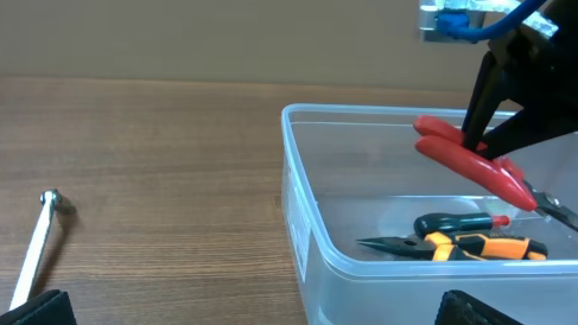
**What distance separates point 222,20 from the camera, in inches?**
21.7 inches.

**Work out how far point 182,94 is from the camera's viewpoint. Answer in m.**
0.550 meters.

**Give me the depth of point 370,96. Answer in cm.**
62.1 centimeters.

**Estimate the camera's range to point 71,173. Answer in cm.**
37.3 centimeters.

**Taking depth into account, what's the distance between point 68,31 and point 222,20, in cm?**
21.8 centimeters.

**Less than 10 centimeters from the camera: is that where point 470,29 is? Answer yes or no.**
No.

